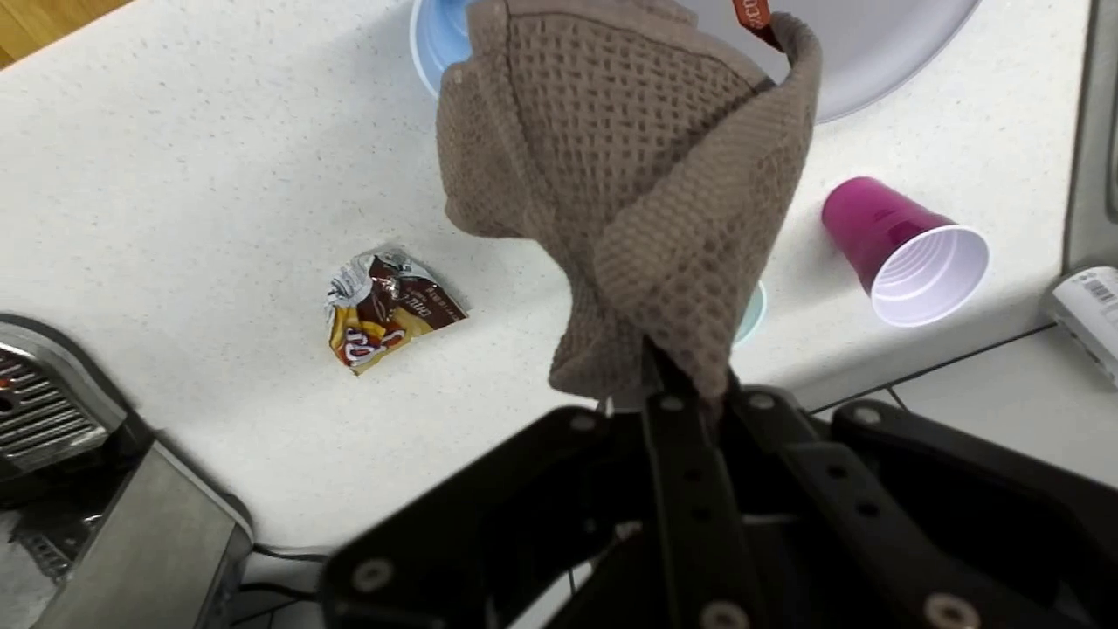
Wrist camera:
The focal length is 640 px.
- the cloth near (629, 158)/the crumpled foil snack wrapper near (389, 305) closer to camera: The cloth.
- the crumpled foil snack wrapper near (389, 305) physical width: 4 in.
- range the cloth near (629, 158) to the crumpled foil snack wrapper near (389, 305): 15 in.
